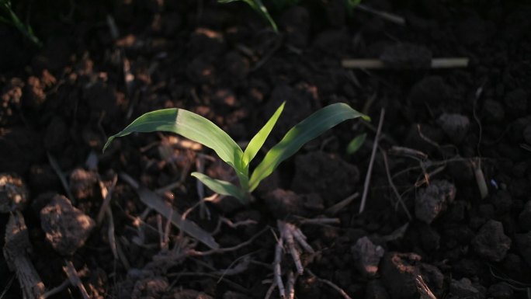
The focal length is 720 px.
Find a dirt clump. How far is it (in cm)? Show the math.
Pixel: (65, 225)
Endpoints: (51, 199), (78, 248)
Apparent span = √((78 − 51)² + (248 − 199)²) = 56 px
Real span ≈ 2.7 cm
Distance from the camera = focal length × real span / apparent span = 720 × 2.7 / 56 = 34.7 cm
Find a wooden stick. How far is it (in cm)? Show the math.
Pixel: (383, 65)
Endpoints: (341, 64), (468, 60)
Apparent span = √((468 − 341)² + (64 − 60)²) = 127 px
Real span ≈ 7.1 cm
Distance from the camera = focal length × real span / apparent span = 720 × 7.1 / 127 = 40.3 cm
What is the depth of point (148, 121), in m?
0.314
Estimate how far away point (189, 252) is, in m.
0.350
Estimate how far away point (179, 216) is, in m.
0.366
